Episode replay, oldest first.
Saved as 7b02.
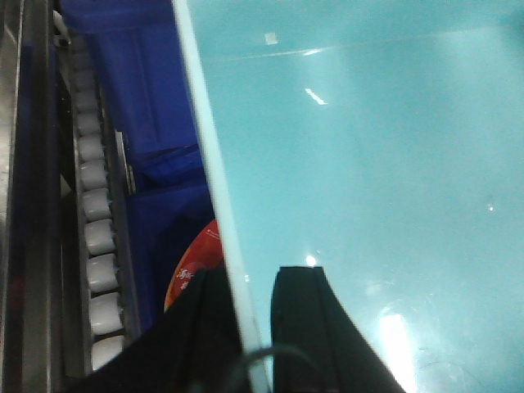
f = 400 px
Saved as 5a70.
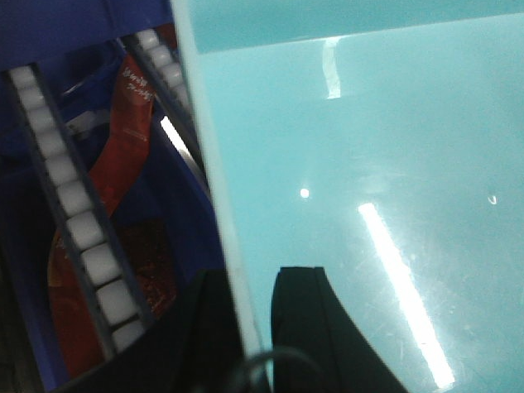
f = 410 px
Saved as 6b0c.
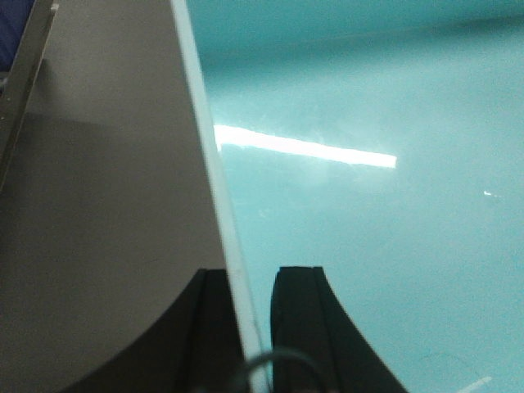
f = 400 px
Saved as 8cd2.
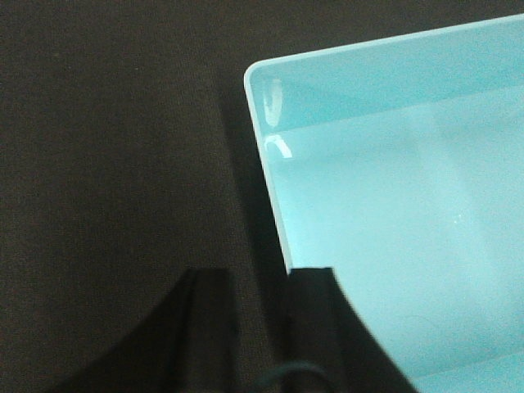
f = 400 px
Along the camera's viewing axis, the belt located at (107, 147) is 356 mm out.
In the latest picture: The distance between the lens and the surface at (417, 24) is 400 mm.
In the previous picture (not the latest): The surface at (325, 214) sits 209 mm from the camera.
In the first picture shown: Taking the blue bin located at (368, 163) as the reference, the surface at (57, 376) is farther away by 112 mm.
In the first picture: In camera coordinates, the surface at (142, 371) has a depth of 70 mm.
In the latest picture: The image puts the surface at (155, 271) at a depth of 322 mm.
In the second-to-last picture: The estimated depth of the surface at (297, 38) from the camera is 226 mm.
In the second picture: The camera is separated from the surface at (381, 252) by 200 mm.
